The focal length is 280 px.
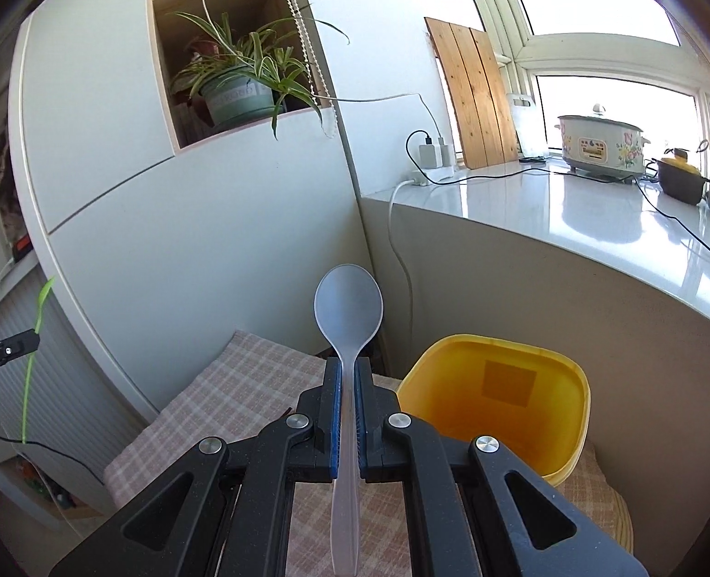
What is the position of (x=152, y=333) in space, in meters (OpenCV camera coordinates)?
(-0.396, 0.087, 0.444)

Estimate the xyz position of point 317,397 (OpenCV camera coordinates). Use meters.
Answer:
(-0.012, 0.036, 0.088)

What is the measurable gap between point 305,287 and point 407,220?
253mm

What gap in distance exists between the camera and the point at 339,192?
21.13 inches

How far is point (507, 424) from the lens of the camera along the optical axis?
0.750ft

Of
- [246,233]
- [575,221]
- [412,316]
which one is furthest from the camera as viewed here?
[412,316]

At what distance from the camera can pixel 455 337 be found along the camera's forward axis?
22.5 cm

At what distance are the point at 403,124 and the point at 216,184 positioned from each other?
39.8 centimetres

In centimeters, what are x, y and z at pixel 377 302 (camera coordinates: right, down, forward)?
(1.1, 0.7, 13.8)

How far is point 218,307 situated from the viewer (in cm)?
50.1

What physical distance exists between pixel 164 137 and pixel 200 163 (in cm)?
8.7

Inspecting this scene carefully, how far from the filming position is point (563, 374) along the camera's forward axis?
169 mm

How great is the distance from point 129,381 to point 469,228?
0.70 m

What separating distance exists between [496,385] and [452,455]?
0.19 meters

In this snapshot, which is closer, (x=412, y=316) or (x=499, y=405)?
(x=499, y=405)

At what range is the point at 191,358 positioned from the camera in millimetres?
502

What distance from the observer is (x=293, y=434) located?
2.73 inches

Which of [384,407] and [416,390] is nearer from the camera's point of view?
[384,407]

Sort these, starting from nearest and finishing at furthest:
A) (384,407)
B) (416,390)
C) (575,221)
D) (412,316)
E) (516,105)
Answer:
(384,407), (416,390), (575,221), (412,316), (516,105)

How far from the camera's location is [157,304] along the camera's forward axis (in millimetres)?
434

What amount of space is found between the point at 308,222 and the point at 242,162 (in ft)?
0.56

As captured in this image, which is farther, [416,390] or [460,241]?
[460,241]

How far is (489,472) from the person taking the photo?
53 millimetres
